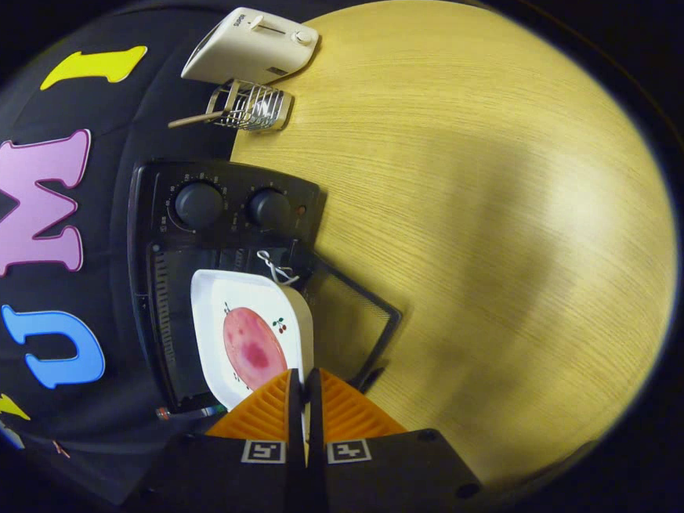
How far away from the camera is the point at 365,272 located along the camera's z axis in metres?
0.24

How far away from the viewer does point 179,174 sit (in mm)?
139

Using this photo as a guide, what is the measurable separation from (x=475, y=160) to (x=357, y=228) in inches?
5.28

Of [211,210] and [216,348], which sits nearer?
[211,210]

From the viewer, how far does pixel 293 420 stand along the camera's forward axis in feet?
0.27

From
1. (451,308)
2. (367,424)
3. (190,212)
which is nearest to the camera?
(367,424)

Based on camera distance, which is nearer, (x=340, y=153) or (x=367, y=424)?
(x=367, y=424)

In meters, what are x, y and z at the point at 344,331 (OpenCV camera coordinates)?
(0.004, 0.086, 0.244)

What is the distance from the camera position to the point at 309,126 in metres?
0.26

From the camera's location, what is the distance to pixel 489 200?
18.0cm

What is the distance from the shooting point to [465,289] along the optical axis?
19.4cm

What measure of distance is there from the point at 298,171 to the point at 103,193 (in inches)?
18.82

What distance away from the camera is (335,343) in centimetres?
24.9

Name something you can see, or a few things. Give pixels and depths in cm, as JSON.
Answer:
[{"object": "wooden worktop", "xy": [474, 236], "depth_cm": 18.9}, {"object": "black toaster oven", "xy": [229, 229], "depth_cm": 18.4}]

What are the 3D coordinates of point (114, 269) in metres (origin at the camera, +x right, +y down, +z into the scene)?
(-0.530, 0.029, 0.413)

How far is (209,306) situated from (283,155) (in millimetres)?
217

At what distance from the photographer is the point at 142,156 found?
1.301 feet

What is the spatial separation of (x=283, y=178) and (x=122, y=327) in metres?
0.64
